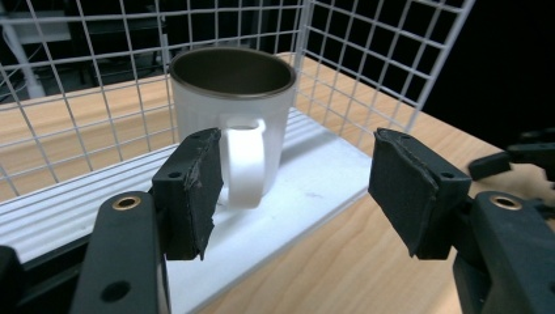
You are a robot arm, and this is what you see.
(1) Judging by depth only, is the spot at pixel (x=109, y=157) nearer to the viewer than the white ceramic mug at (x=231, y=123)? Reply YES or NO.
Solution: NO
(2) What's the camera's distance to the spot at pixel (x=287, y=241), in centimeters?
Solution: About 21.2 centimeters.
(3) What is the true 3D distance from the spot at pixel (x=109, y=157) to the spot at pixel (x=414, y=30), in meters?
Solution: Roughly 0.686 meters in a straight line.
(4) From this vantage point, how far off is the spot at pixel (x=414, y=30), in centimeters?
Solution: The camera is 66.1 centimeters from the spot at pixel (x=414, y=30).
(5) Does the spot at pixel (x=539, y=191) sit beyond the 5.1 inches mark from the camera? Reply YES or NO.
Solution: YES
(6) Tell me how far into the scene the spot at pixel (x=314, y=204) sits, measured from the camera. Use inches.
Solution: About 9.6 inches from the camera.
